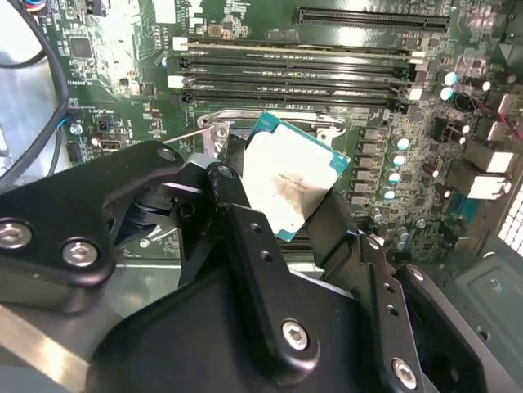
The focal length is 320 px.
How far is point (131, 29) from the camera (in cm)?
19.5
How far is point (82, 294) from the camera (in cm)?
5.8
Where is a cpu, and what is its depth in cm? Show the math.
Location: (290, 184)
Edge pixels: (244, 156), (320, 201)
Apparent size = √((320 - 244)² + (201 - 156)²) = 88 px
Physical size ≈ 4.1 cm
Distance = focal length × physical size / apparent size = 320 × 4.1 / 88 = 14.9 cm
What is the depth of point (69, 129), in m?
0.221
